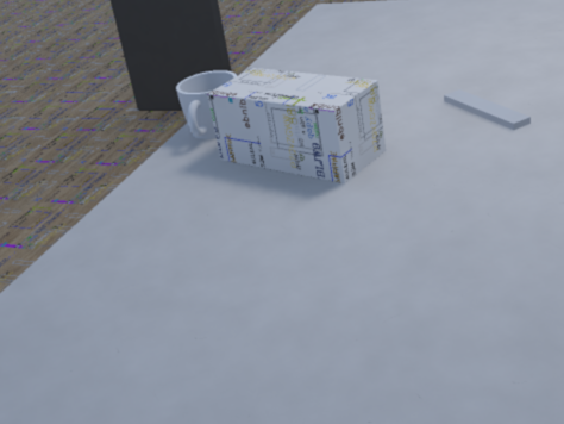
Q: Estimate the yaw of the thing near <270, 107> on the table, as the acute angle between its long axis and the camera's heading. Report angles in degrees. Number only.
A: 48
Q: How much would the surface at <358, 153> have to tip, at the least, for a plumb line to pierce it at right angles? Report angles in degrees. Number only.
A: 90
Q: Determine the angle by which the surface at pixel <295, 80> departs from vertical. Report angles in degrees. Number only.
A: 90
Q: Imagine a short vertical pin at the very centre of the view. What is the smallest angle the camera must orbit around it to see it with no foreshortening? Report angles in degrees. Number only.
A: 28
